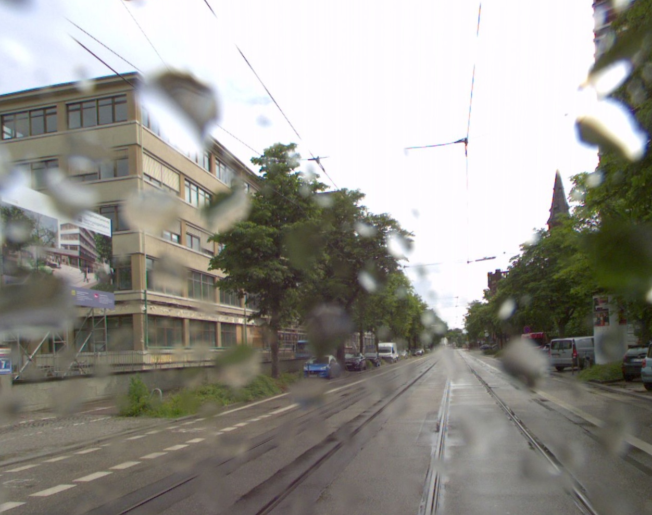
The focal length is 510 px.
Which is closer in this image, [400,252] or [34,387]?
[34,387]

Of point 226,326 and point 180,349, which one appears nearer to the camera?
point 180,349

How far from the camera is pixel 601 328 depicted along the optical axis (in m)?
25.0

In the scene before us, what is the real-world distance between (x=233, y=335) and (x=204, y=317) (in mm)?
9006

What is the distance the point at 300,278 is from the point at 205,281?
26834 mm

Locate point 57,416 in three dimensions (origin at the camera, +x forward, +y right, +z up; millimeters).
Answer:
(13897, -7535, -4411)

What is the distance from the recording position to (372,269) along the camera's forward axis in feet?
111

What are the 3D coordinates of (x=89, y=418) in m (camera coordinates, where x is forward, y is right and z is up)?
(13.50, -6.48, -4.34)

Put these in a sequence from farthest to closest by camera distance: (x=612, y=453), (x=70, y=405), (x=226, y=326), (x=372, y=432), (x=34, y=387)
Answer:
1. (x=226, y=326)
2. (x=70, y=405)
3. (x=34, y=387)
4. (x=372, y=432)
5. (x=612, y=453)

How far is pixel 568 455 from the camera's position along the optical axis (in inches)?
250

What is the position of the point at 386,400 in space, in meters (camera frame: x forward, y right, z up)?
(14.76, 1.82, -4.26)

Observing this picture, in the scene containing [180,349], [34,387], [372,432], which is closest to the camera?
[372,432]

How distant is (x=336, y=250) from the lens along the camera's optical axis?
112 feet

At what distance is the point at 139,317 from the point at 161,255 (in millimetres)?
5389

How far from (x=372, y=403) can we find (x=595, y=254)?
56.0 ft

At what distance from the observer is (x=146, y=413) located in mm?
13789

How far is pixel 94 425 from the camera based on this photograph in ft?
40.9

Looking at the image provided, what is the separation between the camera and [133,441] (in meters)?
9.87

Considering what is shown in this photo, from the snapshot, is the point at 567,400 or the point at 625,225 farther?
the point at 625,225

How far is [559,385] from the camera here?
18.3 m

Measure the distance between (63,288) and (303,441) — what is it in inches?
495

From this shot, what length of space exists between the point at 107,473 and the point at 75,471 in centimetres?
67

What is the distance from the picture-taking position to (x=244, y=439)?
9.00m
